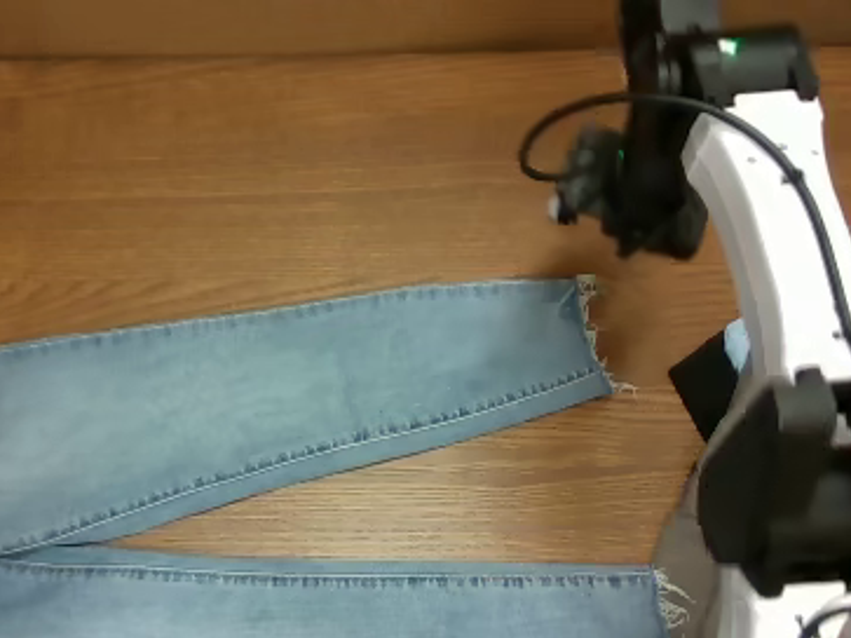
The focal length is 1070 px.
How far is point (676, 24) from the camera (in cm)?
67.8
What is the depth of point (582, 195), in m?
0.789
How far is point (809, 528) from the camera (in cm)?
55.2
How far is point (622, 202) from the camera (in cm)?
77.2
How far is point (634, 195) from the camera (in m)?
0.753
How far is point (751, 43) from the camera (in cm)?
61.6
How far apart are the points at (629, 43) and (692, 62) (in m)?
0.119
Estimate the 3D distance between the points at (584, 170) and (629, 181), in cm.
5.5
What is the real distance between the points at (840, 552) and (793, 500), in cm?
5.3
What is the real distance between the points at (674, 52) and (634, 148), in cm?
9.4
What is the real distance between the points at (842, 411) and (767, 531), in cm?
7.2
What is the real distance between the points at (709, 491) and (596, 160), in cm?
30.7
